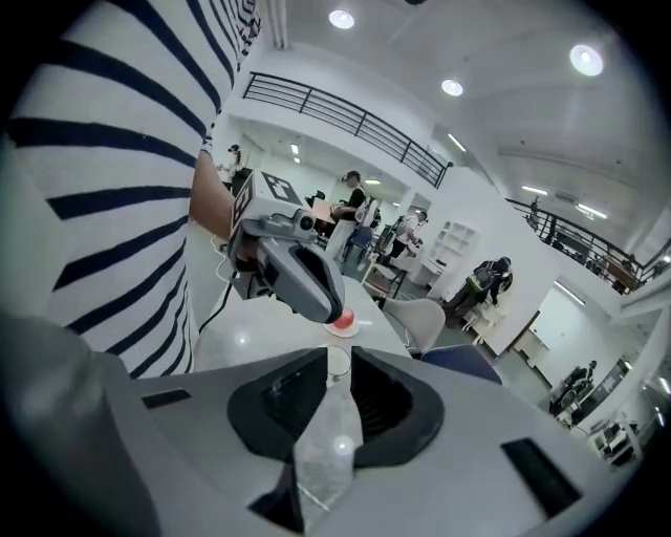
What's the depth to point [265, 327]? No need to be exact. 43 cm.
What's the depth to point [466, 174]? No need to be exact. 322 cm.
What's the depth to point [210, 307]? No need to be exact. 121 cm.
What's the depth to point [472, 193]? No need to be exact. 305 cm.
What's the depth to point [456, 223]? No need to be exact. 338 cm.
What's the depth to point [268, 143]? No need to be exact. 419 cm.
